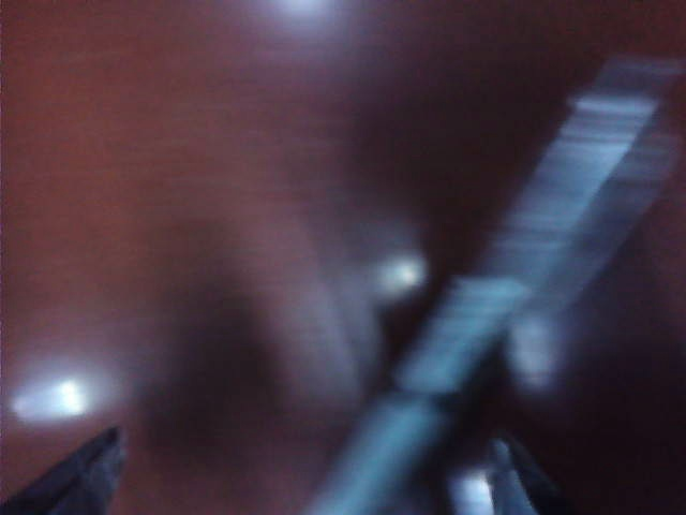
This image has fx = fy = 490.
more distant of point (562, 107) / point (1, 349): Point (1, 349).
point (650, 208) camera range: 10 cm.
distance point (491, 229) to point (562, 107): 3 cm.
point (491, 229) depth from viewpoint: 11 cm.
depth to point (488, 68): 10 cm.
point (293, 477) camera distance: 12 cm.
